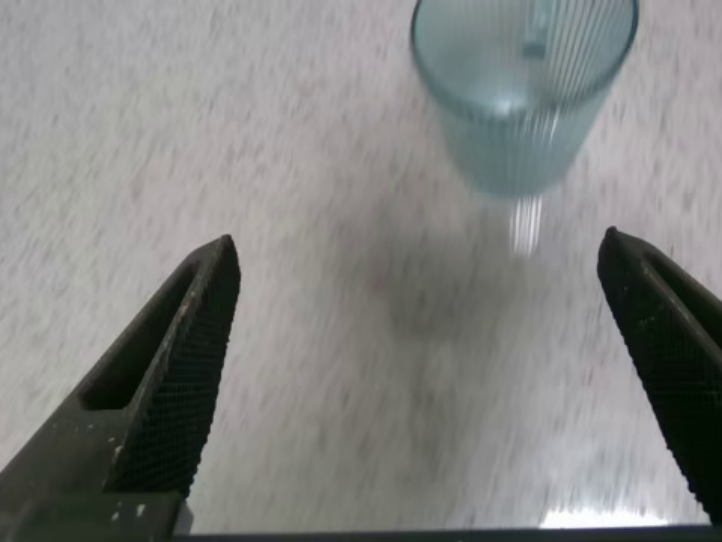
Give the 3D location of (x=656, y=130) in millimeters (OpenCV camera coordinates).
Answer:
(164, -78, 260)

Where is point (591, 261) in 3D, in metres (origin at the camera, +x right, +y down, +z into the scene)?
(0.124, -0.005, 0.255)

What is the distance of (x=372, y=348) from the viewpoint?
0.916 feet

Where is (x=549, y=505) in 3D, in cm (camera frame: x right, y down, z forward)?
(9.4, 11.6, 23.6)

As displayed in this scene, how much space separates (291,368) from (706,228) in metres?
0.239

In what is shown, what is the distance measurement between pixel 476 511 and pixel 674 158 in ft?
0.703

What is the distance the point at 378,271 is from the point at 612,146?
0.492 feet

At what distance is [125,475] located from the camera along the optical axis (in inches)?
2.70

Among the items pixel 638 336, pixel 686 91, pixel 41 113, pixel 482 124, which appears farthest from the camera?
pixel 41 113

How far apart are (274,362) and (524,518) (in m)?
0.160

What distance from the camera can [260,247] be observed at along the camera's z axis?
1.031ft

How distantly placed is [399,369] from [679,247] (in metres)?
0.161

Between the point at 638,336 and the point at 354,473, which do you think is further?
the point at 354,473

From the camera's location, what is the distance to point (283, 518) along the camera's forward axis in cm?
27.2

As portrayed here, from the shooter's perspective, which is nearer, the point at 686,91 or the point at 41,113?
the point at 686,91

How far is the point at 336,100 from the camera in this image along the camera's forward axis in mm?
323

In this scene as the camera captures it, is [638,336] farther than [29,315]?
No

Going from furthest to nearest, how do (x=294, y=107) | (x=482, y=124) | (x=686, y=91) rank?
(x=294, y=107) > (x=686, y=91) > (x=482, y=124)

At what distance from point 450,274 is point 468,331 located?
34 mm

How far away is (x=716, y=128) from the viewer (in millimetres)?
251

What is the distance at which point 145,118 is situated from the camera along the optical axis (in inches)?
14.42

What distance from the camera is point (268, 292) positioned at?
0.306 metres

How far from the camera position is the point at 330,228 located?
0.304m
